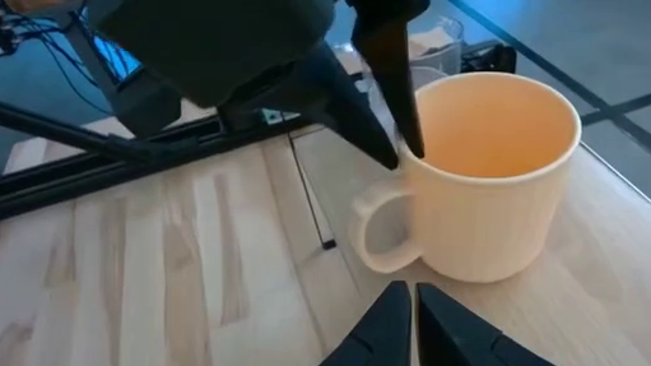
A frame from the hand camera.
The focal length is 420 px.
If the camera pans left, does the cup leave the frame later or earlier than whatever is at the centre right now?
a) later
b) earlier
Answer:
b) earlier
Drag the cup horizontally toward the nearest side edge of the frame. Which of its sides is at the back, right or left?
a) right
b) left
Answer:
b) left
